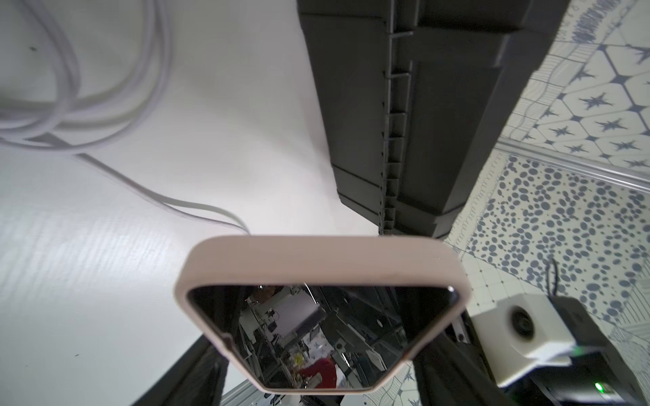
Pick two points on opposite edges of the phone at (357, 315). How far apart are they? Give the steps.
True size ~ 6.7 cm
Edge pixels: (188, 315), (457, 315)
Size in the image = 457 - 188 = 269 px
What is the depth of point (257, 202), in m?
0.248
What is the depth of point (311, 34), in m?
0.202
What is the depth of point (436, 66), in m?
0.151
